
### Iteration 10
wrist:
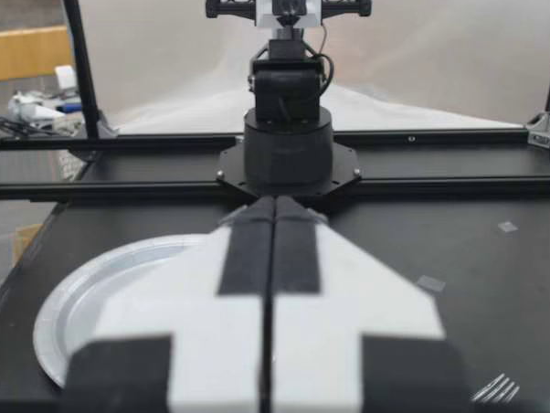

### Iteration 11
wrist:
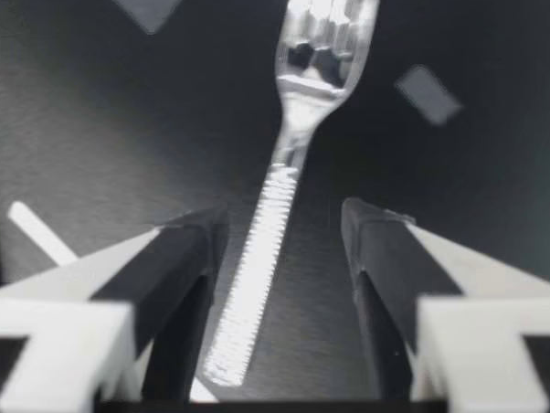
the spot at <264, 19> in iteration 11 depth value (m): 0.194
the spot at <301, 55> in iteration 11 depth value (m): 0.195
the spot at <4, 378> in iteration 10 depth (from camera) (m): 0.507
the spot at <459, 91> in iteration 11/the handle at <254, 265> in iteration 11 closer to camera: spot at <459, 91> in iteration 11
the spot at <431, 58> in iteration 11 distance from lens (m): 0.187
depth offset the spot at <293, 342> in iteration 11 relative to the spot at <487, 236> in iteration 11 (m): 0.032
